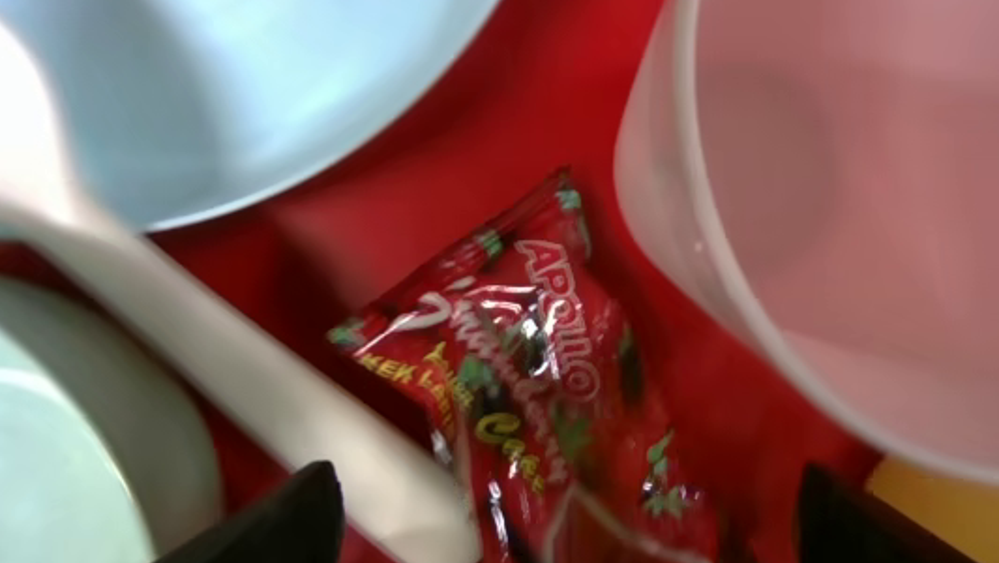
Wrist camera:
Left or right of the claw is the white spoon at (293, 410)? From what I can see, left.
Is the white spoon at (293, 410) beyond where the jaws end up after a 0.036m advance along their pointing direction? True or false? false
